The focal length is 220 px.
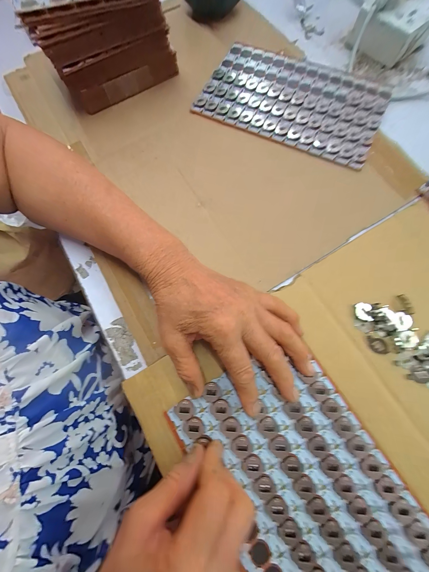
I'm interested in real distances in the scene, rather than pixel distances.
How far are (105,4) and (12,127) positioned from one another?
0.547 feet

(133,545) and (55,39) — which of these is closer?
(133,545)

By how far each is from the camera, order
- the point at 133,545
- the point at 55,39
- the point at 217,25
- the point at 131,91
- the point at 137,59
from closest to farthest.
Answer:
the point at 133,545, the point at 55,39, the point at 137,59, the point at 131,91, the point at 217,25

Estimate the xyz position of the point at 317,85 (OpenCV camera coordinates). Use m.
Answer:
(0.153, -0.296, 0.318)

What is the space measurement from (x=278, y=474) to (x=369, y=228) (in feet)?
0.920

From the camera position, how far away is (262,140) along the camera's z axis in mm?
299

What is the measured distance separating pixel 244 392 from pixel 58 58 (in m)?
0.417

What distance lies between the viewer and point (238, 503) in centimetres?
15.9

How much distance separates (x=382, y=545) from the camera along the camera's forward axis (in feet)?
0.577

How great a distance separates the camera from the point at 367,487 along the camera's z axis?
0.620ft

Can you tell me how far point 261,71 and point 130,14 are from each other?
0.188 m

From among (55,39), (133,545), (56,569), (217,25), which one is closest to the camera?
(133,545)

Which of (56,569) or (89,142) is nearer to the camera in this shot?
(56,569)

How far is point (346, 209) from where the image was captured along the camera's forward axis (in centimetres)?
34.8

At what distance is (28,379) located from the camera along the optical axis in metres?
0.188

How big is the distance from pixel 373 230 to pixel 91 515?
0.419 m

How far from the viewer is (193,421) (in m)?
0.204

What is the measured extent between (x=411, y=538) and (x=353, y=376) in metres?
0.126

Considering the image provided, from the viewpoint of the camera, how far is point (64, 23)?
0.227 metres

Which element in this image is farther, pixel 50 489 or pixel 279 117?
pixel 279 117

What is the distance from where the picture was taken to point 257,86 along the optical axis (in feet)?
1.028

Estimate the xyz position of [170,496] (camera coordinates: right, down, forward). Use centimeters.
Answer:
(-3.3, 16.0, 16.4)

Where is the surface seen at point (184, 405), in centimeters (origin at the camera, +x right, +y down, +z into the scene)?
(-2.9, 11.6, 20.9)
